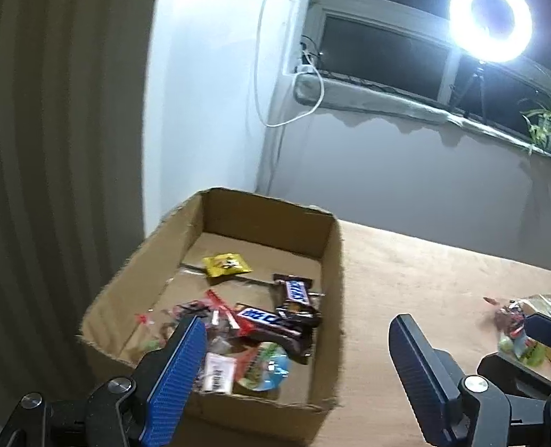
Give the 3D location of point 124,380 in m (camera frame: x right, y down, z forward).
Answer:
(-0.042, 0.042, 0.075)

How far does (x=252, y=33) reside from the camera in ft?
1.515

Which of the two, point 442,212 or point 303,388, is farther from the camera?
point 442,212

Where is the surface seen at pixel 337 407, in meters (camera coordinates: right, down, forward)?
(0.046, 0.141, 0.218)

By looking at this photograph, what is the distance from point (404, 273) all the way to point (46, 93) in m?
0.454

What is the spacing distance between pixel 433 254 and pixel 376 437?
0.332m

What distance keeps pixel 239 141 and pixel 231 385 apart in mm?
462

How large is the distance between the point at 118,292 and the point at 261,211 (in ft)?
0.675

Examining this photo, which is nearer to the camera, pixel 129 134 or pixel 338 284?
pixel 129 134

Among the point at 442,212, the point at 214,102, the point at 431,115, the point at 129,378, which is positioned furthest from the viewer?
the point at 442,212

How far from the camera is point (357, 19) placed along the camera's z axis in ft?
4.310

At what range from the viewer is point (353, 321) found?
30.9 centimetres

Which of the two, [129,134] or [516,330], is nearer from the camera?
[129,134]

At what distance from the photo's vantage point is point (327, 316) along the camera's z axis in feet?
0.881

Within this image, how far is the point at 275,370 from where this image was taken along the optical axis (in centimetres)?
21.4

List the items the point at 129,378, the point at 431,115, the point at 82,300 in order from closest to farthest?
the point at 129,378
the point at 82,300
the point at 431,115

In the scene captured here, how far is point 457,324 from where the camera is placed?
1.047ft

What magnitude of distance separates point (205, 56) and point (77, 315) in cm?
34.6

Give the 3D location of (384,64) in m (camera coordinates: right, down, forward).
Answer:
(0.524, -0.792, 1.410)

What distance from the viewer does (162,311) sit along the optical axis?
0.911ft

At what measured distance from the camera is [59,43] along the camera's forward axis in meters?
0.201

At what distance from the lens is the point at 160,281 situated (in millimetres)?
297

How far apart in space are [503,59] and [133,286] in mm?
1052
